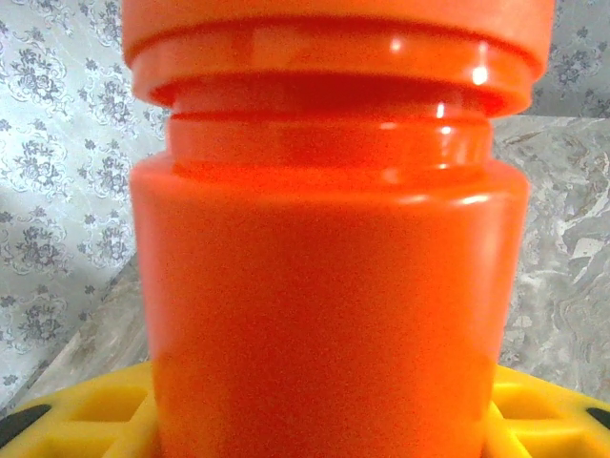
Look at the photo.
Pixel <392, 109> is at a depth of 1.8 inches.
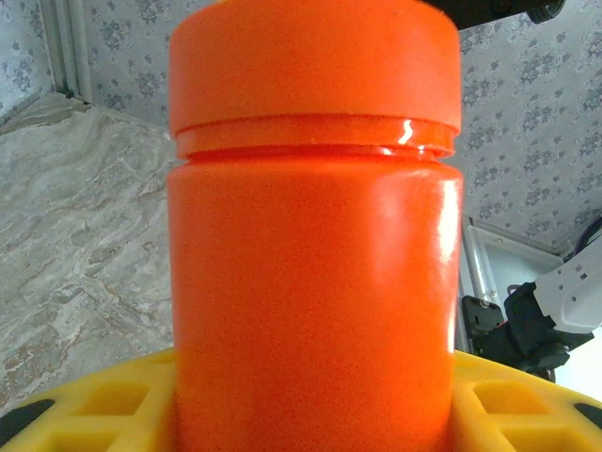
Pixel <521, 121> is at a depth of 24.1 inches.
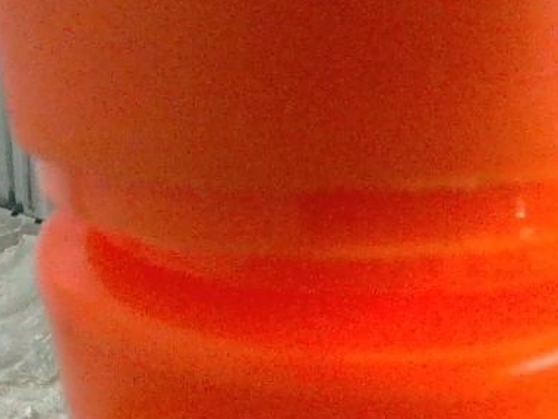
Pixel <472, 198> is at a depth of 1.7 inches.
